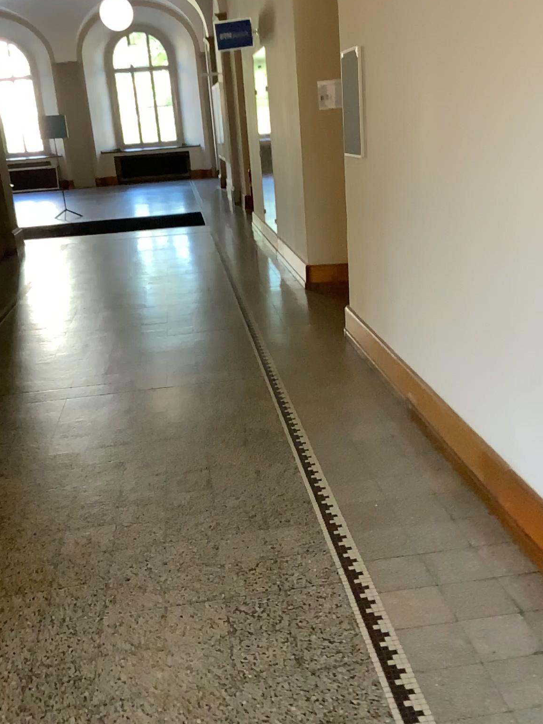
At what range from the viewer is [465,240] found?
3022 mm

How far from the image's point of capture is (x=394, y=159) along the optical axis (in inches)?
152

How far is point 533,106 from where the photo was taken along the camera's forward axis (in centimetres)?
232

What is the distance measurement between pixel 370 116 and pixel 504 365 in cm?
201

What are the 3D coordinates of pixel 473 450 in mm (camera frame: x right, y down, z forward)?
(820, 359, 3076)

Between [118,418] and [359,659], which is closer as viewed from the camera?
[359,659]

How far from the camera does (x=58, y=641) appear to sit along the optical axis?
2.37 meters

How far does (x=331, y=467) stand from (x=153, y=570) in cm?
102

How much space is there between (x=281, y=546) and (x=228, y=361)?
2288 millimetres

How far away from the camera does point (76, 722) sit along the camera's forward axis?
204cm

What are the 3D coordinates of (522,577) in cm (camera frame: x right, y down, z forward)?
(83, 72, 251)

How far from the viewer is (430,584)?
8.21ft

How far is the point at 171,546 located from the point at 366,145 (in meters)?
2.64

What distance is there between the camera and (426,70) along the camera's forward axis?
3195mm

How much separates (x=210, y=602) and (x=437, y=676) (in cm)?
78

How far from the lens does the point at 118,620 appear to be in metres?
2.45

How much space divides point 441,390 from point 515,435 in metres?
0.83

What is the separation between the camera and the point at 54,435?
3962 mm

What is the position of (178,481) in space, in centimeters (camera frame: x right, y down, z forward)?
(-41, 54, 338)
